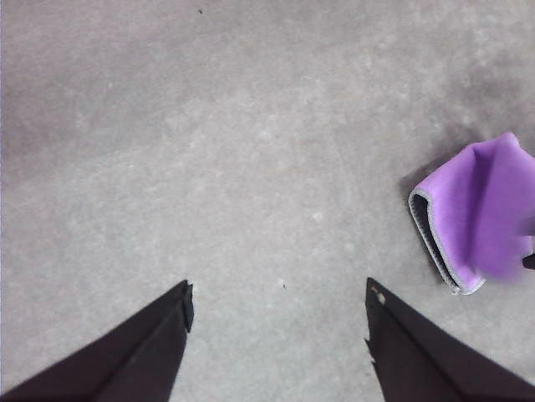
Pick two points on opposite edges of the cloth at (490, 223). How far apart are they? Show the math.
Physical span ≈ 12.6 cm
Opposite edges: (457, 154), (516, 276)
Span in the image = √((516 - 457)² + (276 - 154)²) = 136 px
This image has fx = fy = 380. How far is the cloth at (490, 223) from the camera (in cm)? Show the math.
Distance from the camera = focal length · physical span / span in the image = 380 · 12.6 / 136 = 35.2 cm
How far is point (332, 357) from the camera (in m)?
0.36
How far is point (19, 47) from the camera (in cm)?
28.3
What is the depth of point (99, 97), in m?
0.30
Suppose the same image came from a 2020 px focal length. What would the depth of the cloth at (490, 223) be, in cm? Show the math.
Distance from the camera = focal length · physical span / span in the image = 2020 · 12.6 / 136 = 187.1 cm
